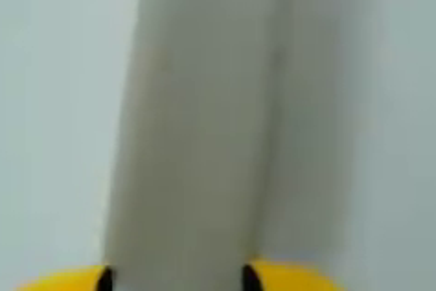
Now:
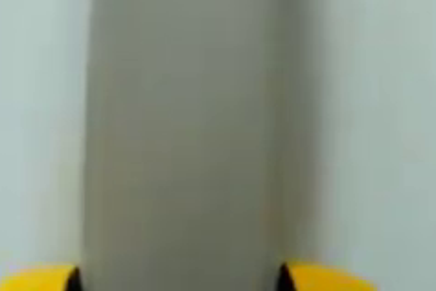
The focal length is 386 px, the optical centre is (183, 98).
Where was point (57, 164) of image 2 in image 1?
out of view
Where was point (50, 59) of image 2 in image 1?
out of view
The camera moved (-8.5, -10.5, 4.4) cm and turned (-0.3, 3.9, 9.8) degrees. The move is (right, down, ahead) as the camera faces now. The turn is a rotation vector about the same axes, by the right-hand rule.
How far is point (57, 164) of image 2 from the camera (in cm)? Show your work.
Same point in image 1: out of view, so can't triangulate
Depth ≈ 12.6 cm
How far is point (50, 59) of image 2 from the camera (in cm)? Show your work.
Same point in image 1: out of view, so can't triangulate
Depth ≈ 13.2 cm
